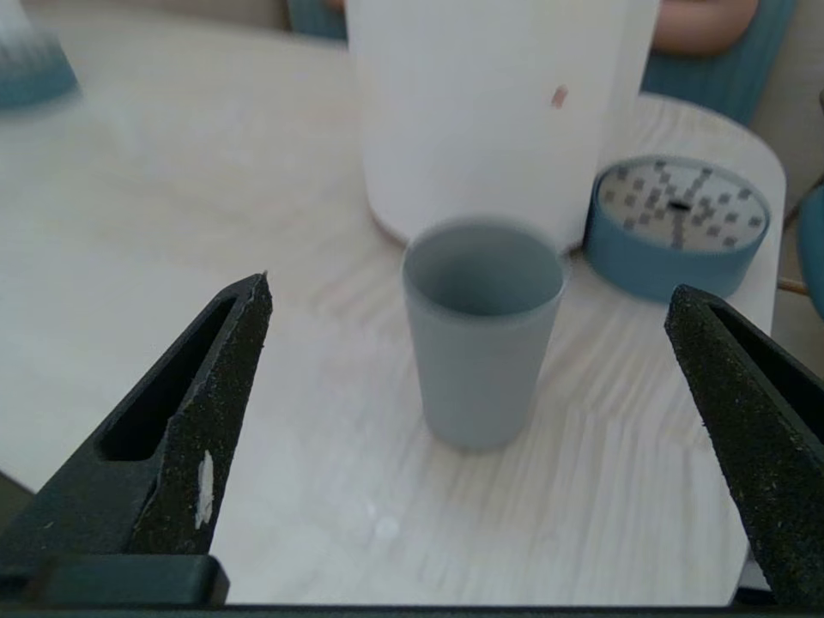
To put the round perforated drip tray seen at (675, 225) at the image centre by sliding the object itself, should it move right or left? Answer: left
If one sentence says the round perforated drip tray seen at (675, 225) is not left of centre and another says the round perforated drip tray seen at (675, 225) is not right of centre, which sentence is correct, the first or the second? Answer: the first
